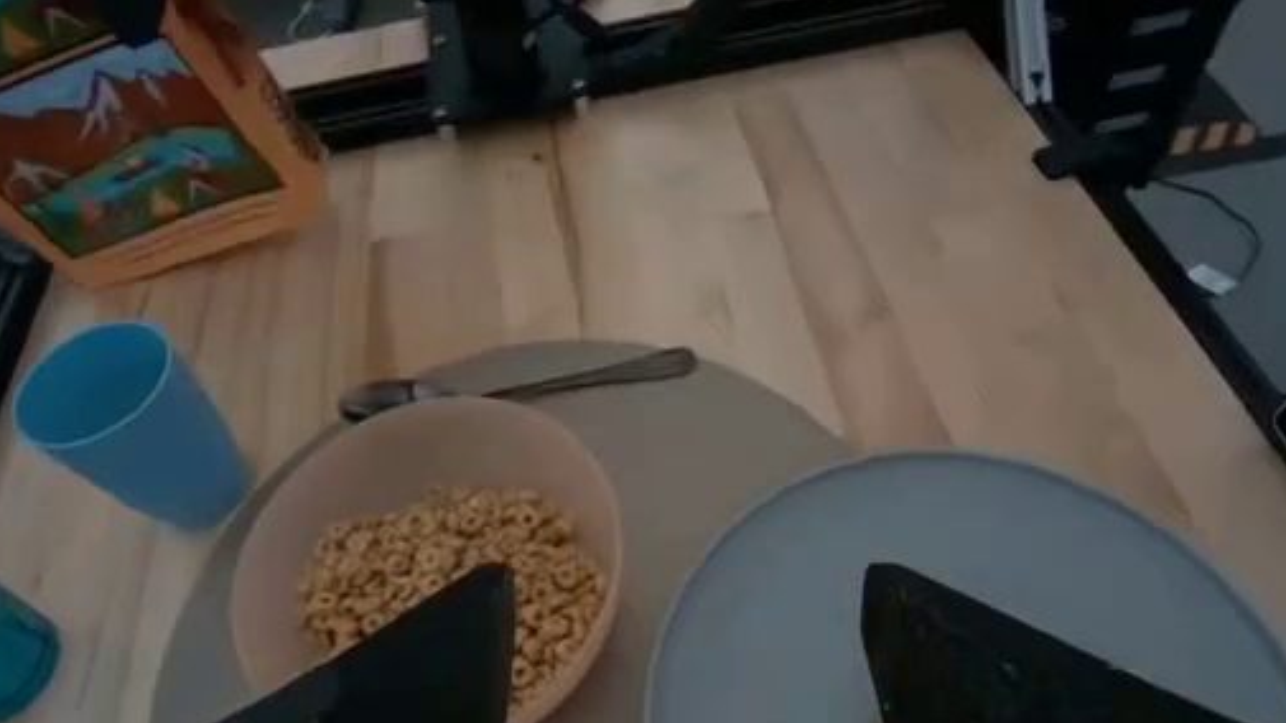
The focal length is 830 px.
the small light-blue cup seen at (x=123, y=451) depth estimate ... 15.4 inches
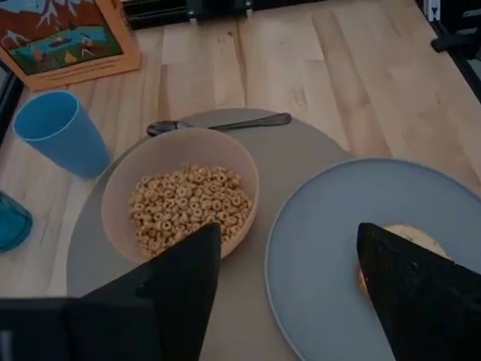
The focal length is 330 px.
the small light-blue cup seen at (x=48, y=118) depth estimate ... 16.4 inches
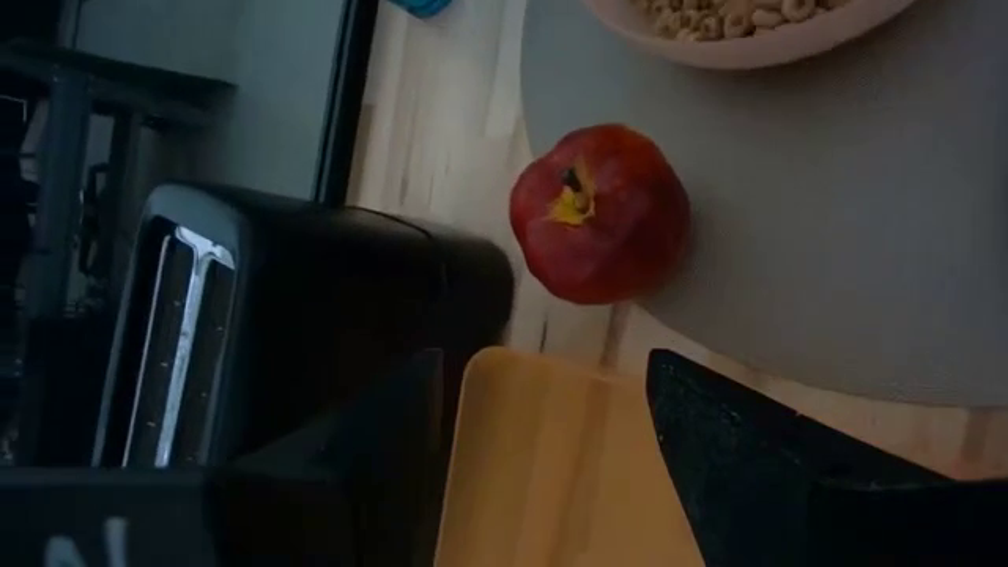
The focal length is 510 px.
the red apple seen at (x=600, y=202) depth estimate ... 7.6 inches
